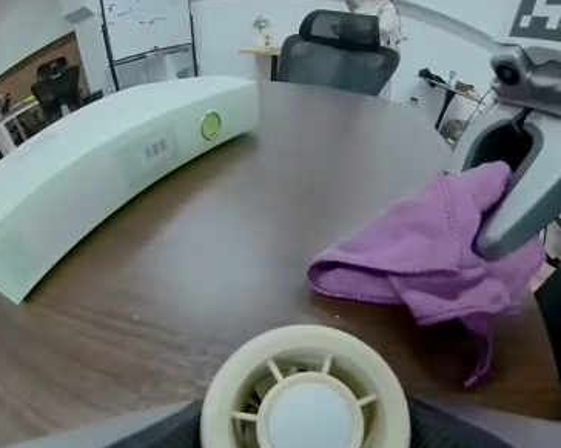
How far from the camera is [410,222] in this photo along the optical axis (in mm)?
122

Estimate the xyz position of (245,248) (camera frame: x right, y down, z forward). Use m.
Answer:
(-0.024, 0.017, 0.163)

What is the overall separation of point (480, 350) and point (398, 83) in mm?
3072

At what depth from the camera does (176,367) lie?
100 millimetres

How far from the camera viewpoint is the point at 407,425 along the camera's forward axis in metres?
0.05

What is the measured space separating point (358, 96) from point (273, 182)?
48.6cm

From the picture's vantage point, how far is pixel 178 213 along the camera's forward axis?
19.2 centimetres

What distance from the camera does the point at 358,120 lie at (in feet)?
1.30

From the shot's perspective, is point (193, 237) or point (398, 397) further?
point (193, 237)

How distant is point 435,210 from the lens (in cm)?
11.7

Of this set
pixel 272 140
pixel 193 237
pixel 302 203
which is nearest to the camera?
pixel 193 237

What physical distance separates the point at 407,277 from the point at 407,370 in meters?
0.05

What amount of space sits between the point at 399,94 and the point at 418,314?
3086 mm

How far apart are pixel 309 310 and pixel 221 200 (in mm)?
124

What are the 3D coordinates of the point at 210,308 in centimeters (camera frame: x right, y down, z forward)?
(-4.2, 4.8, 12.7)

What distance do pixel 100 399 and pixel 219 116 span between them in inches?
10.57

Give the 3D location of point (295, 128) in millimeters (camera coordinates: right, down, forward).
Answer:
(20, -138, 339)

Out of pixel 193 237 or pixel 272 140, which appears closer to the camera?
pixel 193 237

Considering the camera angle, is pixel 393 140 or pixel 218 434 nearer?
pixel 218 434

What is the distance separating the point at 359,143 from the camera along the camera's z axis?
0.32m

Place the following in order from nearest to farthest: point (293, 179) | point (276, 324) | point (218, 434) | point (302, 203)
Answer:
1. point (218, 434)
2. point (276, 324)
3. point (302, 203)
4. point (293, 179)

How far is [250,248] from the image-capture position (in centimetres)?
16.3

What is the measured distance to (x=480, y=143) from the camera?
14.1 centimetres
